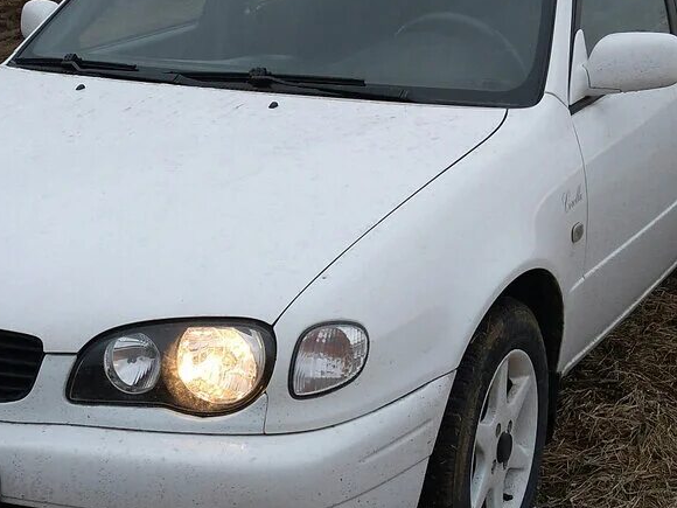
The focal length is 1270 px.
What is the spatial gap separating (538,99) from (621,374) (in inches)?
53.2

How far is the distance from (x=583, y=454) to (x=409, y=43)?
4.15 feet

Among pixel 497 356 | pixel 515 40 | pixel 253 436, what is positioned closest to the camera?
pixel 253 436

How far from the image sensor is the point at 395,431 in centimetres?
243

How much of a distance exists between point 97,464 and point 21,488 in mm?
160

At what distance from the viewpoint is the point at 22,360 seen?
2.34 metres

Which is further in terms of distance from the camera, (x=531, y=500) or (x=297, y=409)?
(x=531, y=500)

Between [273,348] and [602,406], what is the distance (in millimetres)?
1922

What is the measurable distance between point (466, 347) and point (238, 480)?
24.4 inches

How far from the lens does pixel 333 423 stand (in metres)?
2.34

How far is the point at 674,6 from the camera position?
4.09 meters

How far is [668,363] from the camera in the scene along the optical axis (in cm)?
430

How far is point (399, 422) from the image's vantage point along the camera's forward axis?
2441 millimetres

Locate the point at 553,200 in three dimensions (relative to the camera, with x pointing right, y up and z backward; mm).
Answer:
(505, 126, -3034)

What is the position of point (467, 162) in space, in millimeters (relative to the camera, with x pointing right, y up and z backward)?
(281, 200, -2812)

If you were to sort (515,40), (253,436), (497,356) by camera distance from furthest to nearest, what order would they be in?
(515,40), (497,356), (253,436)

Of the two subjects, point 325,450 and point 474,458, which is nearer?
point 325,450

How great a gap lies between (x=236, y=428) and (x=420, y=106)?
3.76ft

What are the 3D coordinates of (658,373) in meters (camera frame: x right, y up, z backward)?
(1.04, -0.39, -4.22)

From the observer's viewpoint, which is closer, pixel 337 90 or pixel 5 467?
pixel 5 467

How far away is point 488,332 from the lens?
274 cm

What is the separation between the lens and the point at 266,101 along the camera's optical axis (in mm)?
3205

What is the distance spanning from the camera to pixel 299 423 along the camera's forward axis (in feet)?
7.59
